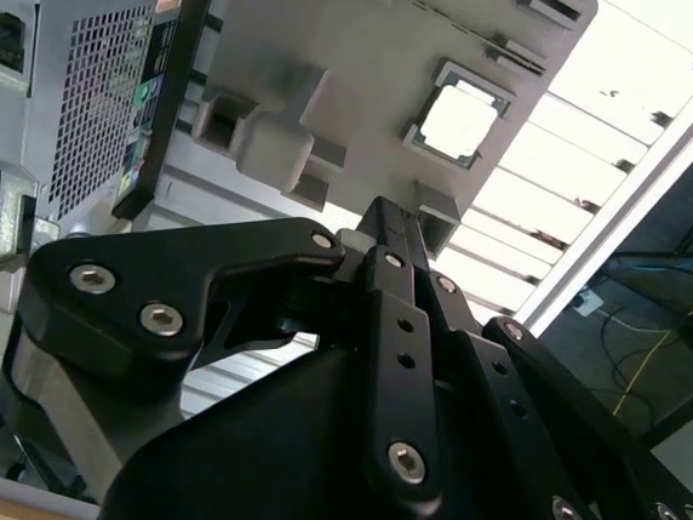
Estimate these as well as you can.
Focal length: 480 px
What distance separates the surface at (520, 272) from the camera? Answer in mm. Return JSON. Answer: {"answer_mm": 418}
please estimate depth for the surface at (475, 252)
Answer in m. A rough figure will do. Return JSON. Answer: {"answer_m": 0.41}
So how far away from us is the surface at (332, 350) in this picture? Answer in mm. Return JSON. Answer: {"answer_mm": 89}
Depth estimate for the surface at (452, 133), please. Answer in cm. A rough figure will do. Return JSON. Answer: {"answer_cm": 33}
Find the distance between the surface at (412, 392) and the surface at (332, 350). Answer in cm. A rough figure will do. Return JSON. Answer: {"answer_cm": 2}
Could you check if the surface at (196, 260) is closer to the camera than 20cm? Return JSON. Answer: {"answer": true}
